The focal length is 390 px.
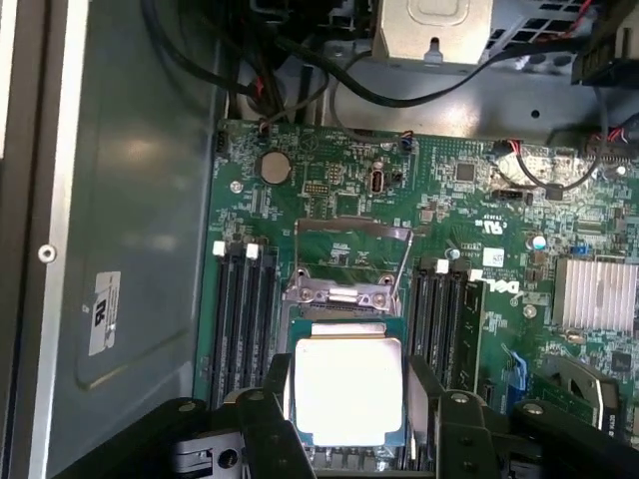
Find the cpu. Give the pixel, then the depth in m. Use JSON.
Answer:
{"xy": [347, 392], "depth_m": 0.135}

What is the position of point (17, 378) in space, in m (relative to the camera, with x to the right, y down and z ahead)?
(-0.081, 0.036, 0.104)

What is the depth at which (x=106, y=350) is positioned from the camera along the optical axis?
150mm

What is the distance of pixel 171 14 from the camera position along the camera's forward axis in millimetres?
181

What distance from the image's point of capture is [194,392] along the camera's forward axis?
25.7 centimetres

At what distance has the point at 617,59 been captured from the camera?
179mm

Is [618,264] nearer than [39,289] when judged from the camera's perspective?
No

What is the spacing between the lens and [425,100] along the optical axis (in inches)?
8.54

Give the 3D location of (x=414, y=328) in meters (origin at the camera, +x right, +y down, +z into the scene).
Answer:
(0.061, 0.054, 0.250)

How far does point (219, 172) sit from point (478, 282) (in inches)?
6.89

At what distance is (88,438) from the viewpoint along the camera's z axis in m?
0.142

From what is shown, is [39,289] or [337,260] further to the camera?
[337,260]

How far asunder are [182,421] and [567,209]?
25.8cm

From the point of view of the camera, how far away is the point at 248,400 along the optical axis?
101 mm

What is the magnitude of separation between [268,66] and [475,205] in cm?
16.4

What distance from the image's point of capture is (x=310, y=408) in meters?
0.135

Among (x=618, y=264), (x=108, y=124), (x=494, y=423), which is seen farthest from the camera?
(x=618, y=264)

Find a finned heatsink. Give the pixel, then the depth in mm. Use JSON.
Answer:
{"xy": [596, 293], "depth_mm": 241}

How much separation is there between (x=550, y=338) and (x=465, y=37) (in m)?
0.192
